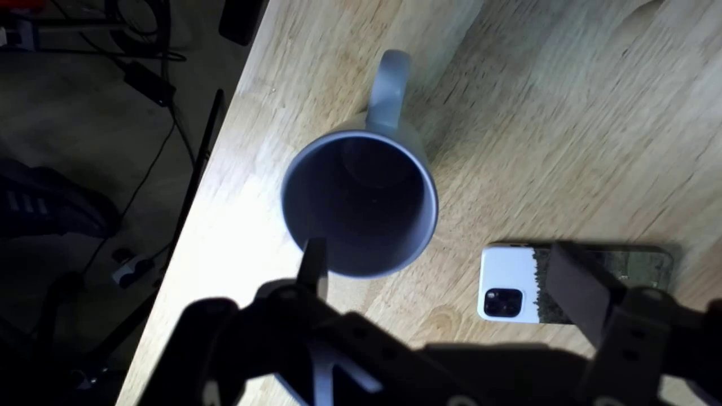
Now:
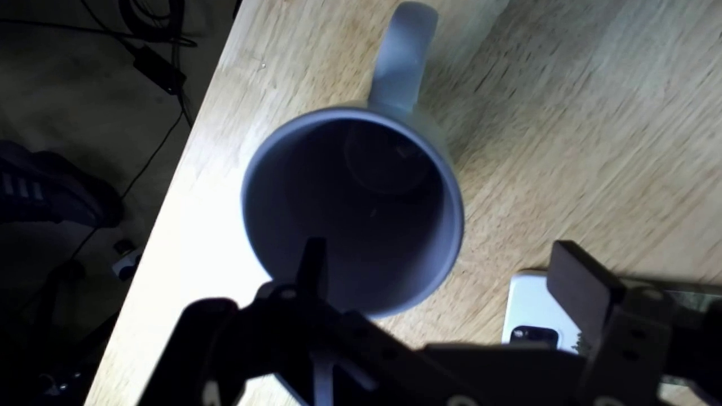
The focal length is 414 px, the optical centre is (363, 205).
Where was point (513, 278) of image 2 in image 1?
[484, 251]
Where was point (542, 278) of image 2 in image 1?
[507, 249]
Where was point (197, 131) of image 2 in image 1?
[219, 144]
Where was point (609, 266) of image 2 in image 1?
[557, 235]
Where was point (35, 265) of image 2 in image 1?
[33, 279]
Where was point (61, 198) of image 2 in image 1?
[67, 211]
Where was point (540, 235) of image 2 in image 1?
[502, 214]
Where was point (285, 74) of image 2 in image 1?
[291, 96]
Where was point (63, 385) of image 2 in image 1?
[93, 380]
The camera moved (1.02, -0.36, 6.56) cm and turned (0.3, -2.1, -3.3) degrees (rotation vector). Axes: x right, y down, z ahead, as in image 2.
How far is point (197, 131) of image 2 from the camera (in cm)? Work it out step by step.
Match in image 1: (219, 144)
Lens distortion: small
Without the rotation = (219, 144) rotated by (-0.3, 2.1, 3.3) degrees = (240, 139)
Parallax in x = 240 - 197 = 43 px
Pixels from centre = 240 - 363 = -123 px
Depth = (focal length * move right - pixels from centre * move ahead) / parallax = (414 * 1.02 - (-123) * 6.56) / 43 = (422.28 - (-806.88)) / 43 = 1229.16 / 43 = 28.6 cm
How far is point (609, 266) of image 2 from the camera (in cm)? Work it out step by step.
Match in image 1: (557, 235)
Lens distortion: small
Without the rotation = (557, 235) rotated by (-0.3, 2.1, 3.3) degrees = (574, 250)
Parallax in x = 574 - 609 = -35 px
Pixels from centre = 574 - 363 = 211 px
Depth = (focal length * move right - pixels from centre * move ahead) / parallax = (414 * 1.02 - 211 * 6.56) / (-35) = (422.28 - 1384.16) / (-35) = -961.88 / (-35) = 27.5 cm
